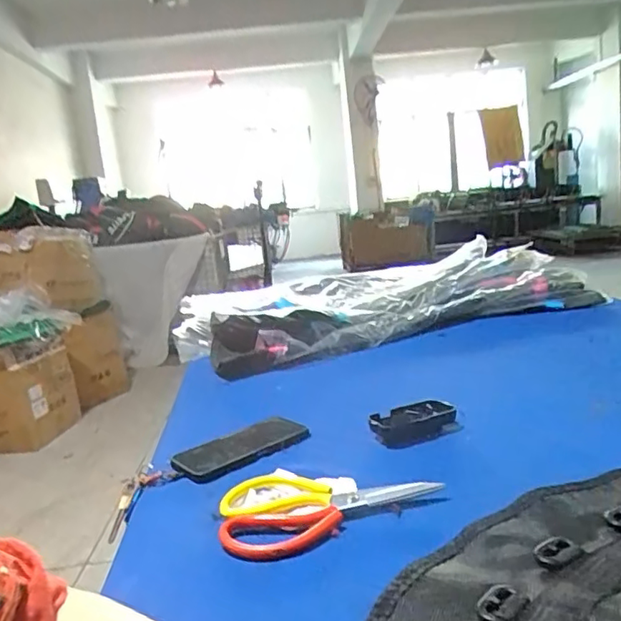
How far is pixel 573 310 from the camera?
1252 millimetres

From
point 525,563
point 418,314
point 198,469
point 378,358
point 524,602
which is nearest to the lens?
point 524,602

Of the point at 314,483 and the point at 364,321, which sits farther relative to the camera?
the point at 364,321

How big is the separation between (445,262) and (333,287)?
0.412m

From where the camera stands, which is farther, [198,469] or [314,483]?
[198,469]

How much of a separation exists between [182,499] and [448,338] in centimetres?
74.0

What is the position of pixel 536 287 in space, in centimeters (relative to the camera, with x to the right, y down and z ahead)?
(54.5, -5.4, 135.2)

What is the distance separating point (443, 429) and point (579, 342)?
19.19 inches

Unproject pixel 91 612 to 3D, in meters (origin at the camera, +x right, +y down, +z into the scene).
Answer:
(-0.127, 0.175, 0.326)

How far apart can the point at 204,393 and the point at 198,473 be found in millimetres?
393

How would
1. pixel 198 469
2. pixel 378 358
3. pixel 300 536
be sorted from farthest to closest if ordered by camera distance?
1. pixel 378 358
2. pixel 198 469
3. pixel 300 536

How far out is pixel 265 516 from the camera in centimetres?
52.3

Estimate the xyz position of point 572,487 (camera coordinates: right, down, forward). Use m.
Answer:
(0.250, 0.169, 0.535)

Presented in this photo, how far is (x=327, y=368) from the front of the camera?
41.82 inches

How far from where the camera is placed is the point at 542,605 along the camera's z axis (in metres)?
0.383

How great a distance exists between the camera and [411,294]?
1.385 meters

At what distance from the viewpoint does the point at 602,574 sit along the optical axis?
40.6cm

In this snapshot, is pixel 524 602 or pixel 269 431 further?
pixel 269 431

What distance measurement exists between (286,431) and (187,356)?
54.5 centimetres

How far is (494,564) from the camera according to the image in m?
0.436

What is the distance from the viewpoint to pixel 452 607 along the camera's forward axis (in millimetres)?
390

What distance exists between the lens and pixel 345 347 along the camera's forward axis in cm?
112.2

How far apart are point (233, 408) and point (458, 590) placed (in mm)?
635
